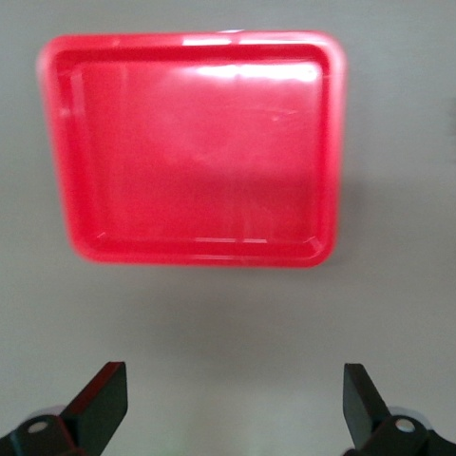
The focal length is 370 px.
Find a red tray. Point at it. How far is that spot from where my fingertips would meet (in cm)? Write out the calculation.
Where the fingertips would meet: pixel (236, 371), depth ≈ 16.4 cm
Red tray: pixel (190, 57), depth ≈ 41.2 cm
Ahead = object depth - fingertip depth = 41.2 - 16.4 = 24.8 cm
Right of the fingertips ≈ -6.7 cm
Down from the fingertips ≈ -25.9 cm
Total distance = sqrt(ahead^2 + right^2 + down^2) = sqrt(24.8^2 + (-6.7)^2 + (-25.9)^2) = 36.5 cm
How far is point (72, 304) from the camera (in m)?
0.529
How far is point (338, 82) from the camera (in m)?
0.391
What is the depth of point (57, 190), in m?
0.478
